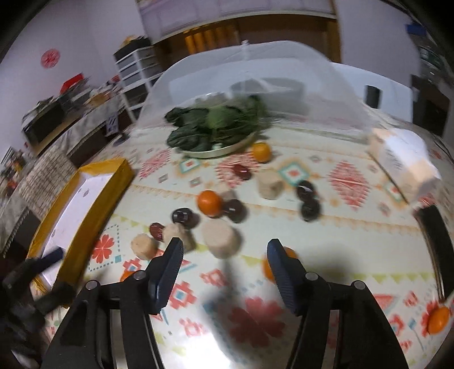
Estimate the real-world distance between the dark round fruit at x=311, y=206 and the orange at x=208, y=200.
They're about 12.0 centimeters apart.
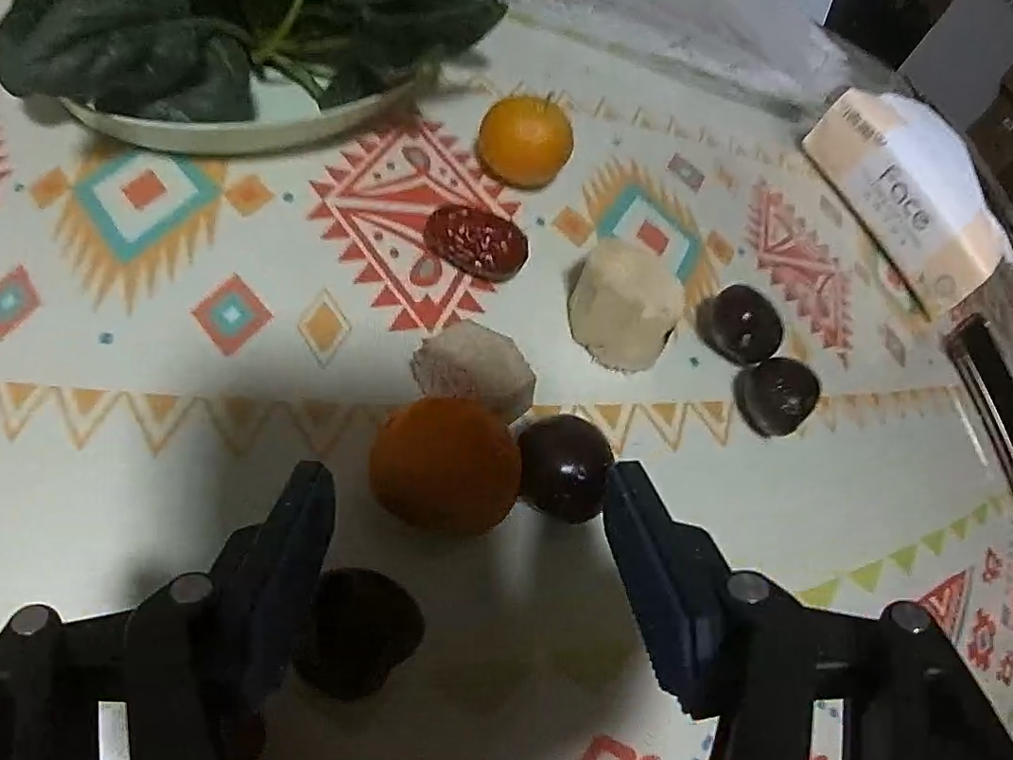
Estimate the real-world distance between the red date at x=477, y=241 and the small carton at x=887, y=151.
They're about 26.1 centimeters apart.
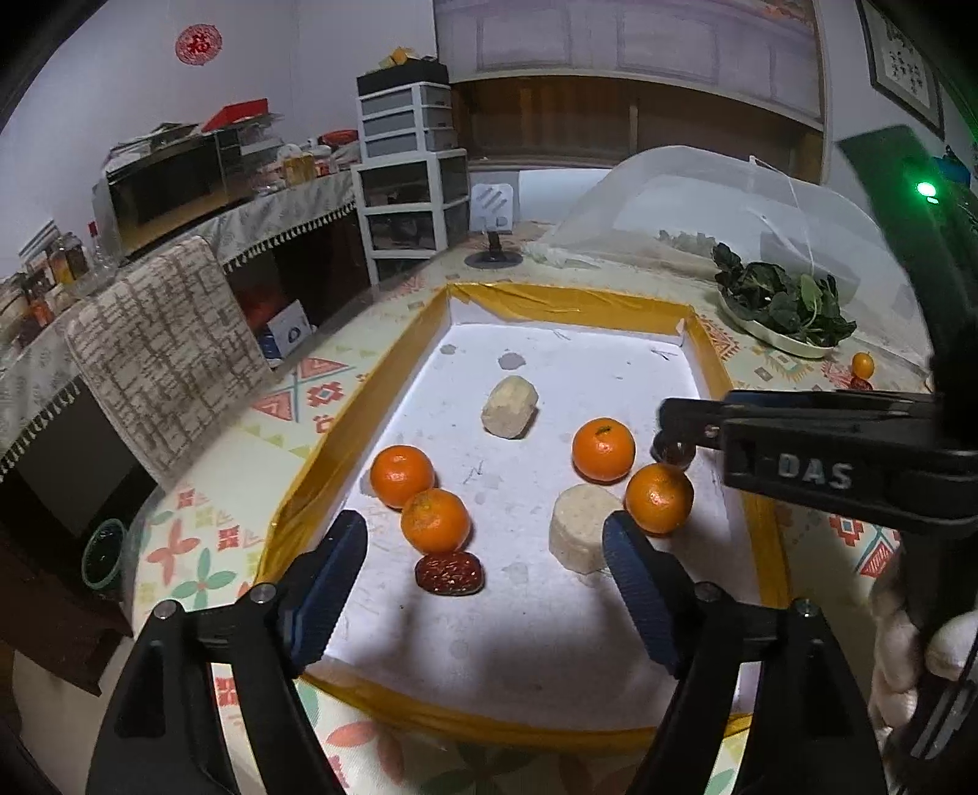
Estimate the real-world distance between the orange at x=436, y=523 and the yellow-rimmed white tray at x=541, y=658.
They're about 7.8 centimeters apart.
